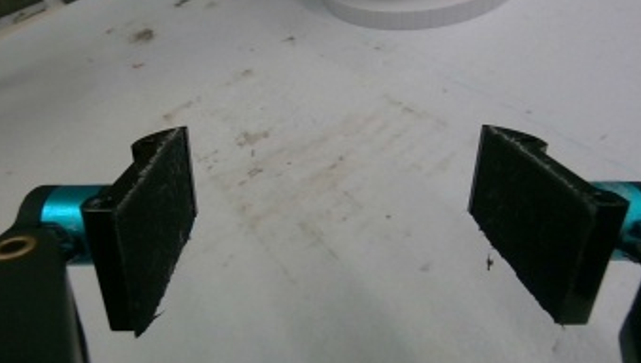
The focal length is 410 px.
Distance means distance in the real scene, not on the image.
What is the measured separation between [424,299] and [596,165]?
0.109 meters

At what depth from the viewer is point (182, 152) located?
0.110 metres

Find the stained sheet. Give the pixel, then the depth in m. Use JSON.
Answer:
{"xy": [326, 184], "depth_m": 0.223}

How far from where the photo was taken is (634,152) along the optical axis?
0.203 metres

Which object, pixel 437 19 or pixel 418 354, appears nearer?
pixel 418 354

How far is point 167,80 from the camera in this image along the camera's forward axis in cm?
32.5

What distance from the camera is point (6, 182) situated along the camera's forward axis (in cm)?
27.6

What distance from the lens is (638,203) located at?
0.084 meters

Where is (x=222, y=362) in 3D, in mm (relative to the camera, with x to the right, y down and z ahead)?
(-41, 75, 169)

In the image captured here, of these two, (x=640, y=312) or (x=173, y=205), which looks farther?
(x=173, y=205)

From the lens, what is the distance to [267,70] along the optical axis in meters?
0.308

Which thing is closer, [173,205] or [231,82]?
[173,205]

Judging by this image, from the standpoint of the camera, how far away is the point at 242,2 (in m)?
0.395

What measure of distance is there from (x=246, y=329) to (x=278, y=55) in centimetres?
21.7

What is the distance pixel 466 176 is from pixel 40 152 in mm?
294

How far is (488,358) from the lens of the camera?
0.505 feet

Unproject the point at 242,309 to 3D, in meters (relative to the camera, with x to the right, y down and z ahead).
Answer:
(-0.035, 0.057, 0.184)

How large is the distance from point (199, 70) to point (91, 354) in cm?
22.2
